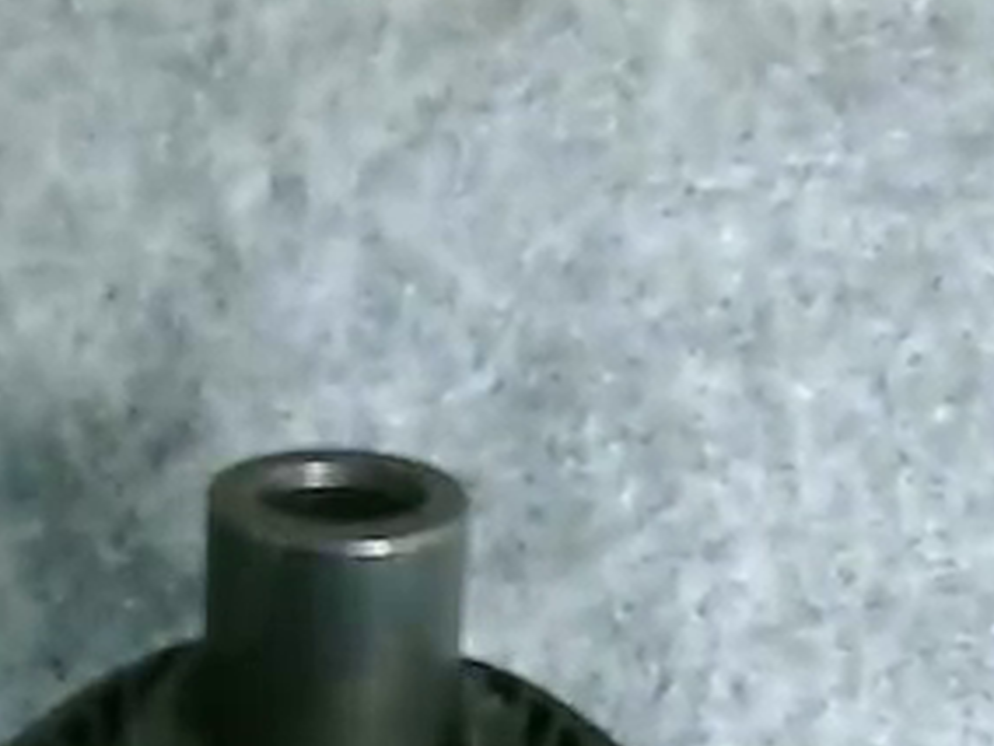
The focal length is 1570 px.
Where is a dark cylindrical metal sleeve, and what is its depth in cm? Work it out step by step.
Position in the image: (341, 548)
Edges: (192, 715), (458, 723)
Apparent span = √((458 − 192)² + (723 − 715)²) = 266 px
Physical span ≈ 1.9 cm
Depth = focal length × physical span ÷ apparent span = 1570 × 1.9 ÷ 266 = 11.2 cm
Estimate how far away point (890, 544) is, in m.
0.151
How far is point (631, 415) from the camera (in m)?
0.151
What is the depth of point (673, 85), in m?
0.160
